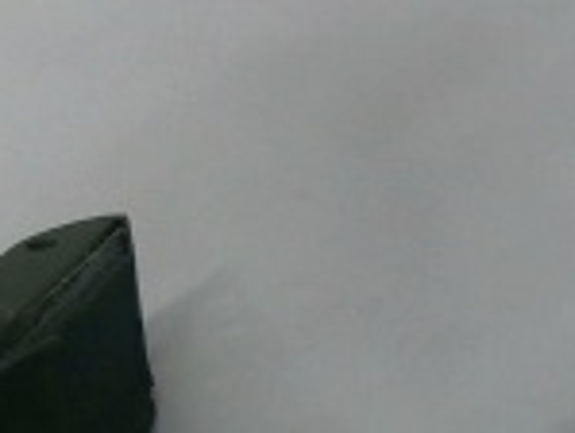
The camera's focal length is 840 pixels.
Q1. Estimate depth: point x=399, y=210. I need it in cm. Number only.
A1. 11.3

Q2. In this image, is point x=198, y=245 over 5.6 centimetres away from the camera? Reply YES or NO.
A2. YES

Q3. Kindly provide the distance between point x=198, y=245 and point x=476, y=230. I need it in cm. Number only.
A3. 3.7

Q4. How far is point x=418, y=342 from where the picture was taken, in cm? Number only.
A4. 10.3

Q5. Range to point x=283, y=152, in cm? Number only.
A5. 11.9

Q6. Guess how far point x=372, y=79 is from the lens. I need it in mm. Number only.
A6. 124

